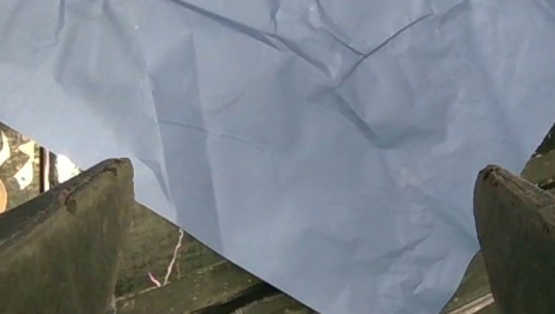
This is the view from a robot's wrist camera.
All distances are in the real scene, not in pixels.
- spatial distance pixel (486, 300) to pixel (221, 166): 10.0 inches.
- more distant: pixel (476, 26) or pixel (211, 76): Pixel (476, 26).
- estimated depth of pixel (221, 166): 13.0 inches.
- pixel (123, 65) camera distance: 11.6 inches.
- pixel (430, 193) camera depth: 16.1 inches.
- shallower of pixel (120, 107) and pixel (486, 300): Pixel (120, 107).
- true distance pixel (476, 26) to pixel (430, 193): 4.6 inches.
